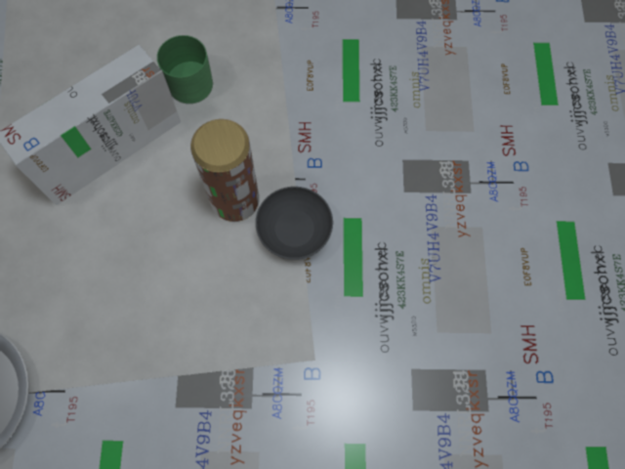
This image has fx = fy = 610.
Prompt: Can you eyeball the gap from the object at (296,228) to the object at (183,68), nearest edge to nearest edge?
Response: ~15.0 cm.

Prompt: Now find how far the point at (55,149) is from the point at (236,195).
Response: ~18.1 cm.

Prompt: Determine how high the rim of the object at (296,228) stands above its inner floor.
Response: ~1.9 cm.

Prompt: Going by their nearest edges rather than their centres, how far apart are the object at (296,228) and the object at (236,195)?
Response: ~0.5 cm.

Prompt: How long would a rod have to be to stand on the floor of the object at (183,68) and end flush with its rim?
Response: ~4.7 cm.

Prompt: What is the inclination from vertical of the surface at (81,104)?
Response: ~90°.

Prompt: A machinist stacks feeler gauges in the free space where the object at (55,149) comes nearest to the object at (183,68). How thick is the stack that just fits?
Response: ~1.0 cm.

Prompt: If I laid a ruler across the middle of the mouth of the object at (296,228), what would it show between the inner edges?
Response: ~7.8 cm.

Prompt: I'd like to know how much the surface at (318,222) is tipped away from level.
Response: ~30°.

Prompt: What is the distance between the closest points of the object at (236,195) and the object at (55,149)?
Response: ~9.0 cm.

